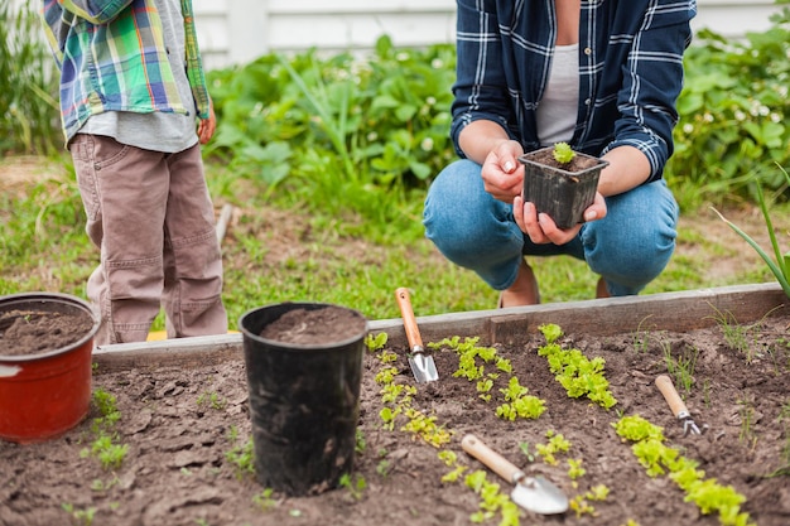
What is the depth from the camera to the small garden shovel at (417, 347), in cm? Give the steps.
Edges: (396, 289), (428, 382)
Actual span across the line of sight ≈ 23.4 cm
Apparent span = √((428 − 396)² + (382 − 289)²) = 98 px
Focal length ≈ 830 px
Distance = focal length × actual span / apparent span = 830 × 23.4 / 98 = 198.2 cm
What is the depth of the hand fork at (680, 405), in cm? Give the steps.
Edges: (660, 375), (694, 434)
Actual span across the line of sight ≈ 14.6 cm
Apparent span = √((694 − 660)² + (434 − 375)²) = 68 px
Distance = focal length × actual span / apparent span = 830 × 14.6 / 68 = 178.2 cm
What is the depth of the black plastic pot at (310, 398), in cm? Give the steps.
Edges: (300, 302), (319, 490)
Actual span across the line of sight ≈ 32.8 cm
Apparent span = √((319 − 300)² + (490 − 302)²) = 189 px
Distance = focal length × actual span / apparent span = 830 × 32.8 / 189 = 144.0 cm
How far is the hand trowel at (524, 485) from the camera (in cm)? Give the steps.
Edges: (460, 443), (569, 508)
Actual span across the line of sight ≈ 22.7 cm
Apparent span = √((569 − 460)² + (508 − 443)²) = 127 px
Distance = focal length × actual span / apparent span = 830 × 22.7 / 127 = 148.4 cm
